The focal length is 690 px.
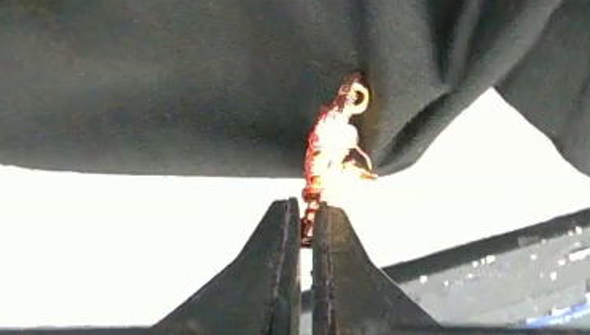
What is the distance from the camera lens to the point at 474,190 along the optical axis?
29.6 cm

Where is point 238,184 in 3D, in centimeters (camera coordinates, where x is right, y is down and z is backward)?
(-2.2, 0.6, -26.7)

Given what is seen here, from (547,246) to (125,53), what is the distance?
22.9cm

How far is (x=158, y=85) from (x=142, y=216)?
0.090m

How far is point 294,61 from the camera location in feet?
0.630

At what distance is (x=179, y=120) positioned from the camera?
0.662 ft

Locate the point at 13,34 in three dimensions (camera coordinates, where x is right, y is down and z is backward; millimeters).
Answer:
(-72, -34, -176)

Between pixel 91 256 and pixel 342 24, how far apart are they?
0.153 metres

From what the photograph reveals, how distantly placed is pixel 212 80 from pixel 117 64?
0.087 ft

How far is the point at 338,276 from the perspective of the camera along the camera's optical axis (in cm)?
9.6

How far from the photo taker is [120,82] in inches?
7.56

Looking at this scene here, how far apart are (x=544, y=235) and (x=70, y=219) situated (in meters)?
0.212

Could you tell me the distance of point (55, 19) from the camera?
0.177 m

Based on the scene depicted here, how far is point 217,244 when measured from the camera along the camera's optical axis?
288 millimetres

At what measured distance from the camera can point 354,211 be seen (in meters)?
0.289

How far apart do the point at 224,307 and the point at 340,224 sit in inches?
1.58

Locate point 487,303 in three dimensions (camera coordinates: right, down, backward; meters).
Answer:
(0.096, 0.068, -0.345)

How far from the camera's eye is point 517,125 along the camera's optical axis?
0.277m
